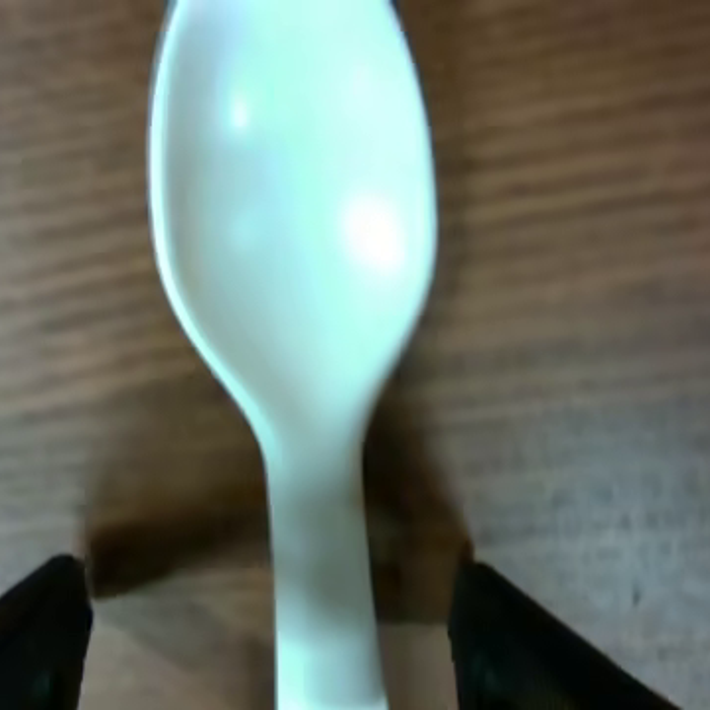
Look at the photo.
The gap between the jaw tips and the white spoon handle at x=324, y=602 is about 1 centimeter.
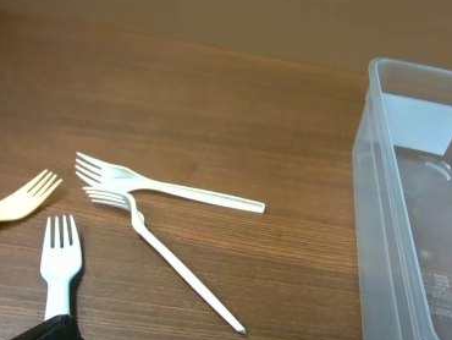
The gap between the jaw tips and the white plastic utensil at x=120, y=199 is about 26 centimeters.
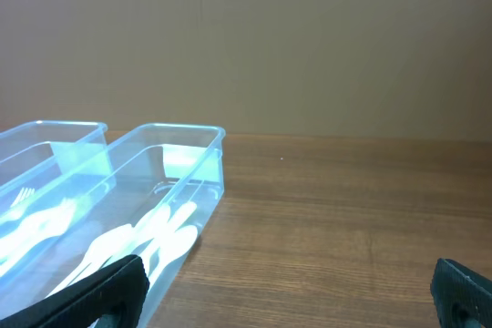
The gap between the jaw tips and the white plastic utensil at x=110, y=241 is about 33 centimeters.
